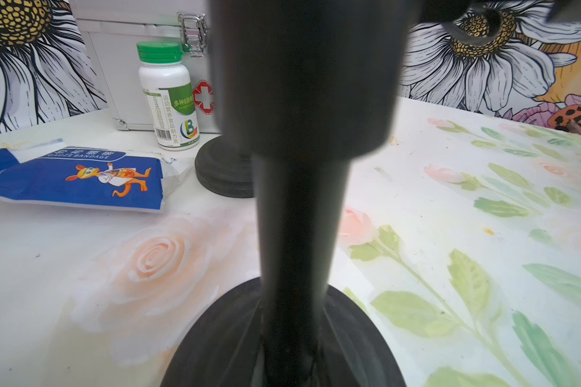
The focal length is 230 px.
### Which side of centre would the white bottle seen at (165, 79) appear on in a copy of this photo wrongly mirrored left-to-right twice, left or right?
Left.

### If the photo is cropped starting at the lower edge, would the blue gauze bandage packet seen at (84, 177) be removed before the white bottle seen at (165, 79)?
Yes.

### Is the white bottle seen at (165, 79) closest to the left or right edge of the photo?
Left.

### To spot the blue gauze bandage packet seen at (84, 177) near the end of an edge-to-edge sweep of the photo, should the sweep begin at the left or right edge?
Right.

